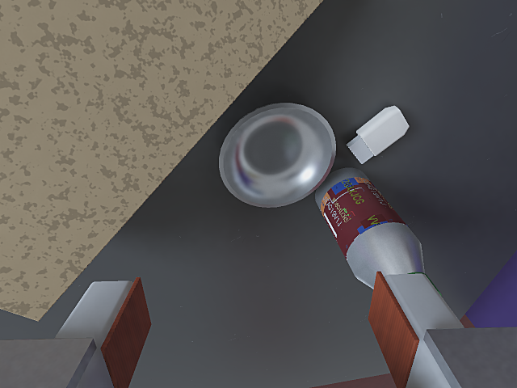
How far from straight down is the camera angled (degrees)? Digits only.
39
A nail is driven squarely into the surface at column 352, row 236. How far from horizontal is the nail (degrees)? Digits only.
0
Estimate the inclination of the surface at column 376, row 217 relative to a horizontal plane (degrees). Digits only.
90
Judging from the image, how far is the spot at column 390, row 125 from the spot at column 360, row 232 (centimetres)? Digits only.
8.5
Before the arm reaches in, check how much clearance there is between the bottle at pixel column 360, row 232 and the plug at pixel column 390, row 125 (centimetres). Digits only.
0.9
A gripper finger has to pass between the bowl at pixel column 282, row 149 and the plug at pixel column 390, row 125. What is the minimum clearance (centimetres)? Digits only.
1.9
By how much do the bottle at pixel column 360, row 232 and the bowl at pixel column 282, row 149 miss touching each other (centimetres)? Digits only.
1.5
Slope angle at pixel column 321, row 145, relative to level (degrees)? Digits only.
51
